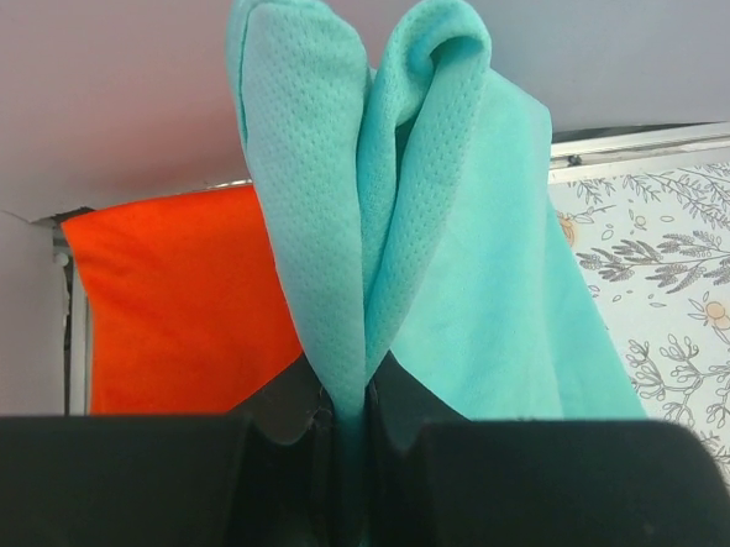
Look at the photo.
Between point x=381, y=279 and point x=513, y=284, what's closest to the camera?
Point x=381, y=279
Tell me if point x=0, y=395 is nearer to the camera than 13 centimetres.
No
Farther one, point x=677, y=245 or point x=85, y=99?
Point x=677, y=245
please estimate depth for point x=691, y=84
Around 28.5 centimetres
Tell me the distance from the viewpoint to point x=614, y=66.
Around 26.3 centimetres
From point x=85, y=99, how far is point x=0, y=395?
Around 18.5 centimetres
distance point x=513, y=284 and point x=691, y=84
Around 18.5 centimetres
